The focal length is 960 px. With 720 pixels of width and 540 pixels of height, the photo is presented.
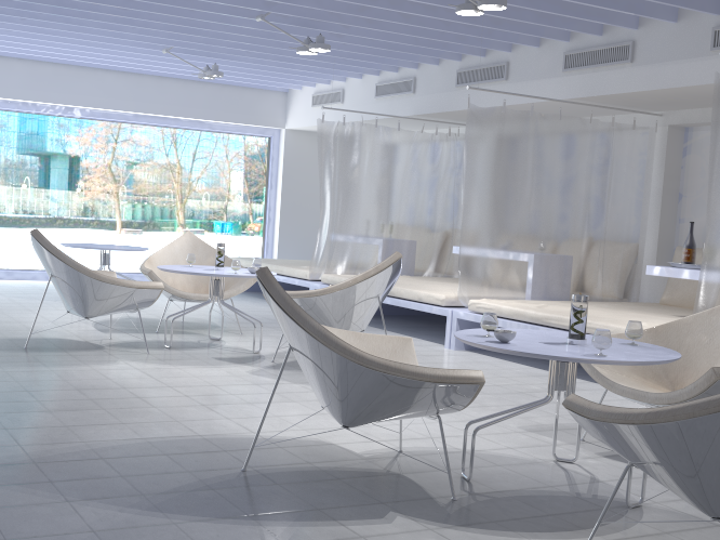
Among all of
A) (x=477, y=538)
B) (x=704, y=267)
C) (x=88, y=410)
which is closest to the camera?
(x=477, y=538)

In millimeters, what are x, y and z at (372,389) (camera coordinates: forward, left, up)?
(3239, -41, -401)

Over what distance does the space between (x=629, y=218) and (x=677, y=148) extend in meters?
0.72

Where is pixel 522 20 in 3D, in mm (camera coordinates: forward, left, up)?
(7123, -1178, 1819)

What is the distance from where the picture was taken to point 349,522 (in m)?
3.03

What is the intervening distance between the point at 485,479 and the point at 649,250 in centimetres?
520

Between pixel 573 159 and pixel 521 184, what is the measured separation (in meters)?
0.56

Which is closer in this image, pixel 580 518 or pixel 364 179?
pixel 580 518

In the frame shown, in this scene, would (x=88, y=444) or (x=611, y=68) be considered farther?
(x=611, y=68)

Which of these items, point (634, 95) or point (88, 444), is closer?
point (88, 444)

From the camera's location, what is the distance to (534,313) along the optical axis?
6620 millimetres

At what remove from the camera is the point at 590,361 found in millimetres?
3298

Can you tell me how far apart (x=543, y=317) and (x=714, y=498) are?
3941mm

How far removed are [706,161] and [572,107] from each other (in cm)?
117

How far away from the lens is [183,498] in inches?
123

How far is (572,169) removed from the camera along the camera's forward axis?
7.86 m

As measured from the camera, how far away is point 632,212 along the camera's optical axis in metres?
8.26

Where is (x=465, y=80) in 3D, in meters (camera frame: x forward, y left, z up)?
(8.95, -0.96, 1.74)

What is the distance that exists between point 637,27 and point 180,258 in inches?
153

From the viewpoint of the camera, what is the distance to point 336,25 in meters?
7.91

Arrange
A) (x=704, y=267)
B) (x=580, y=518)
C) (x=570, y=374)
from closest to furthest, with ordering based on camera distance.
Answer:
1. (x=580, y=518)
2. (x=570, y=374)
3. (x=704, y=267)

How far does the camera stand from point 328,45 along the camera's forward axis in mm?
7480

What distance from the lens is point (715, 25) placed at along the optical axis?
6679 millimetres
